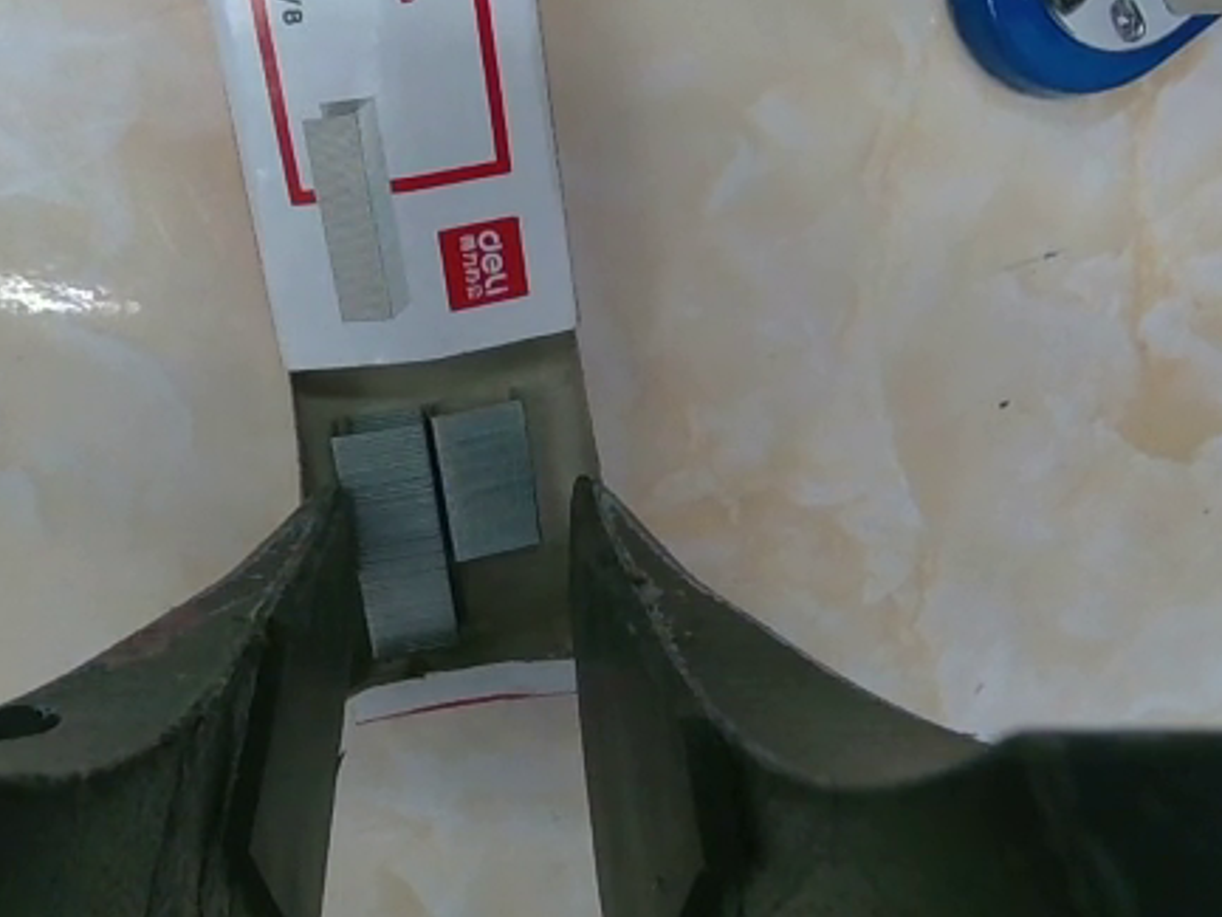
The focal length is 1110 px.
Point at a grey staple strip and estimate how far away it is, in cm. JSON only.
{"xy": [481, 444], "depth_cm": 14.5}
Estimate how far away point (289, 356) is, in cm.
13.4
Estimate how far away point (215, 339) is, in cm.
14.7
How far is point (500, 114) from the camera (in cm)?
12.7
